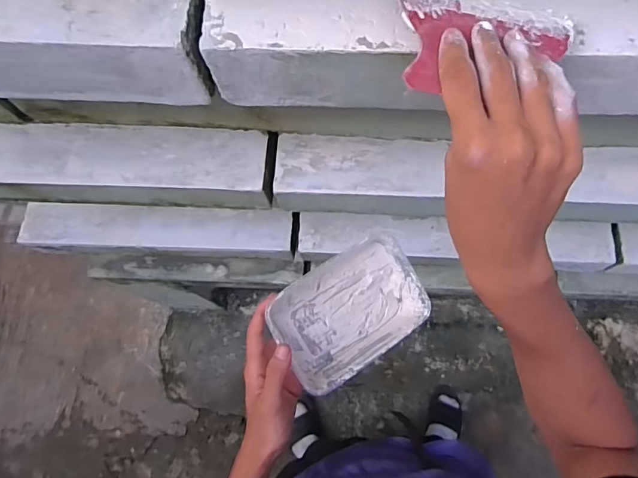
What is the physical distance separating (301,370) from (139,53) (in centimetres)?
33.6

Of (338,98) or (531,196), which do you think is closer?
(531,196)

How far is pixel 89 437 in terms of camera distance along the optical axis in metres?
1.542

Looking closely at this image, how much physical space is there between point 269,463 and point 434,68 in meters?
0.393

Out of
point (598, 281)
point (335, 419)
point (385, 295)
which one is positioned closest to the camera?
point (385, 295)

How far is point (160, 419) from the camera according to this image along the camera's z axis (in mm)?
1548

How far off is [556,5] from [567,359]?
0.267m

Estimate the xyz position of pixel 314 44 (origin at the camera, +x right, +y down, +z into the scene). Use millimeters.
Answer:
(-3, -143, 335)

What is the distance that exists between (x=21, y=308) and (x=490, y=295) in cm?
184.8

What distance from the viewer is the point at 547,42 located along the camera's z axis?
295 millimetres

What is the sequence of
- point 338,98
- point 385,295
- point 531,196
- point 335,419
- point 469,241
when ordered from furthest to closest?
1. point 335,419
2. point 385,295
3. point 338,98
4. point 469,241
5. point 531,196

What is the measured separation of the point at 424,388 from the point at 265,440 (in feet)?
3.878

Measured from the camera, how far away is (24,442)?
154.2 centimetres

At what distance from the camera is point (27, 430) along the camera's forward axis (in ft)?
5.107

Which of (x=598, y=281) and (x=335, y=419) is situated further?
(x=335, y=419)

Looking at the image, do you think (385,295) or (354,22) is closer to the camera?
(354,22)

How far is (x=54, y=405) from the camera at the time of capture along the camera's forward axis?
1586 millimetres

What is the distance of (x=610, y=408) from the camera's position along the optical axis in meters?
0.341

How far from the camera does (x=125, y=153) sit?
0.639 metres

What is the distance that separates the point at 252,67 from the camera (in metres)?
0.358

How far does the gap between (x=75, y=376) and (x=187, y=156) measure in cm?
131.2

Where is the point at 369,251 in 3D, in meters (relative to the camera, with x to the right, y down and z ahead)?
(0.059, 0.014, 0.525)

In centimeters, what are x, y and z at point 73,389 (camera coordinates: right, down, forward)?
(-81.7, 50.5, 160.1)
